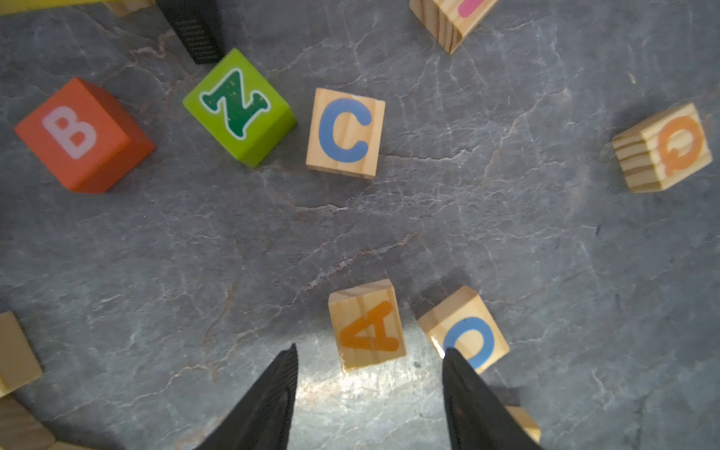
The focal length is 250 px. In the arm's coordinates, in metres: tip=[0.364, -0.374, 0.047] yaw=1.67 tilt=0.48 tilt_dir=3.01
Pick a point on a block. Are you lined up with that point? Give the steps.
Block: at (366, 322)
Spot straight below the gripper: (358, 346)
Offset right in the image ≈ 0.003 m
Offset up in the image ≈ 0.010 m
Image right, in the arm's axes = (cos(yaw), sin(yaw)) = (cos(1.67), sin(1.67)) = (-0.099, 0.995)
Image up, in the arm's axes = (-sin(yaw), cos(yaw)) = (-0.995, -0.099)
Move = offset right * image right + offset up * image up = 0.003 * (-0.099, 0.995) + 0.010 * (-0.995, -0.099) = (-0.010, 0.002) m
New position = tip + move = (0.364, -0.374) + (-0.010, 0.002) = (0.354, -0.372) m
Length of the move = sqrt((-0.010)^2 + 0.002^2) = 0.010 m
Lined up (within 0.02 m)? 0.010 < 0.02, so yes
